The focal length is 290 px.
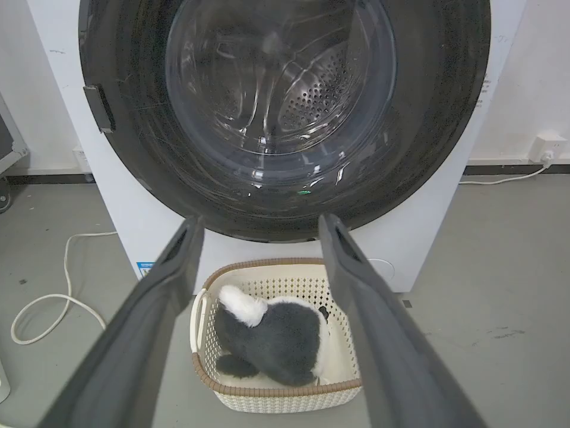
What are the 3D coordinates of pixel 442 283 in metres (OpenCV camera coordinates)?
(0.382, 0.171, 0.726)

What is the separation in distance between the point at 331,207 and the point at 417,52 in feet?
0.748

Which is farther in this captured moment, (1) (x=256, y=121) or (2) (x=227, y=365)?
(2) (x=227, y=365)

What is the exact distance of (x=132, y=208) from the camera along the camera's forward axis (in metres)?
0.490

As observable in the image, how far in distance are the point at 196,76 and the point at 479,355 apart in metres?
0.722

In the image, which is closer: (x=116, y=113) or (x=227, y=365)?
(x=116, y=113)

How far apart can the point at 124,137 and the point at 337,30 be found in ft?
1.049

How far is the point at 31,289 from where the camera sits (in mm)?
692

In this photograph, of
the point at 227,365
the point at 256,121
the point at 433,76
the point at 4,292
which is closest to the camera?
the point at 433,76

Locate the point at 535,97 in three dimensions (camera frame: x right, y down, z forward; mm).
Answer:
(809, -378, 935)

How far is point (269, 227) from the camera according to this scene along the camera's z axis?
466mm

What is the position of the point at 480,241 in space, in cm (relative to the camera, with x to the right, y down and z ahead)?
(55.2, 7.7, 84.1)

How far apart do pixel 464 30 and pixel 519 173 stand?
1029 mm

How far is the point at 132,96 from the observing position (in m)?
0.362

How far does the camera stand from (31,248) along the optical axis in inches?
31.84

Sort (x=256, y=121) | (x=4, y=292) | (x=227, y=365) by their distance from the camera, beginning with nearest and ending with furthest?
1. (x=256, y=121)
2. (x=227, y=365)
3. (x=4, y=292)

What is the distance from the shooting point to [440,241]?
0.837 metres

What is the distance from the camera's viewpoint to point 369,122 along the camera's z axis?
43.2cm

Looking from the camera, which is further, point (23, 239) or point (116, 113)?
point (23, 239)

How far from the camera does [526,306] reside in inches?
26.57

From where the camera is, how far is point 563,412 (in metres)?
0.505

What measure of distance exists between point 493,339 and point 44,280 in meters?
1.074

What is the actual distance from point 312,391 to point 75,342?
20.51 inches
